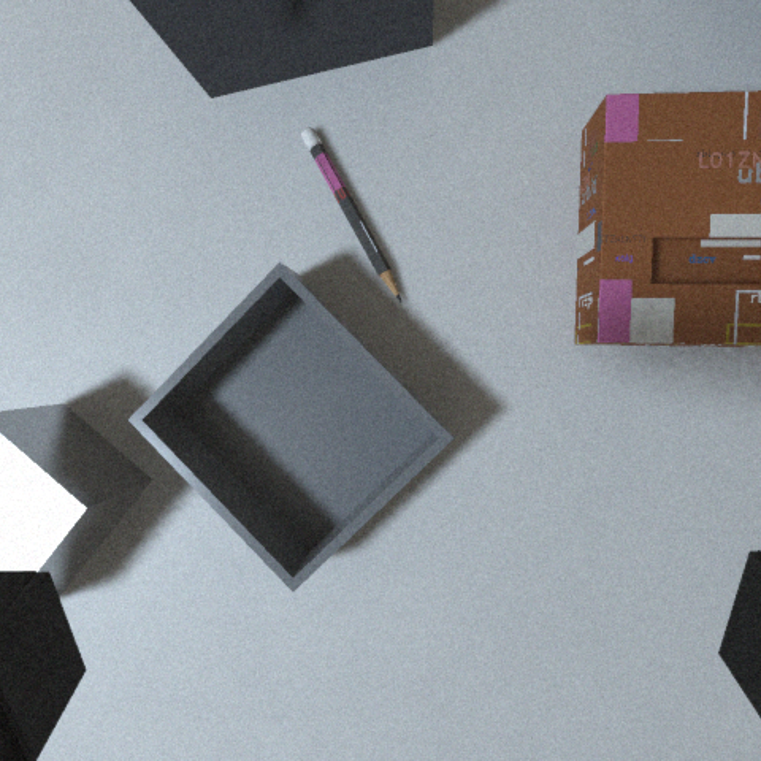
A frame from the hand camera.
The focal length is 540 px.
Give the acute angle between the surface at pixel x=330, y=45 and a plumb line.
~0 degrees
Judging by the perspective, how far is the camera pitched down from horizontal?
~85 degrees
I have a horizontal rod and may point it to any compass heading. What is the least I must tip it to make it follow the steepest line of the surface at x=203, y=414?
~0 degrees
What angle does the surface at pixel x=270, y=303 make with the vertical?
~1 degree
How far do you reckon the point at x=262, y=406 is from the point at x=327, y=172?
~4.7 in
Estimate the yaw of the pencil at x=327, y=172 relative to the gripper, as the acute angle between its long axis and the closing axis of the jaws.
~63 degrees
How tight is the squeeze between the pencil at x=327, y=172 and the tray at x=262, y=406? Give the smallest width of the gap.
~1.0 in
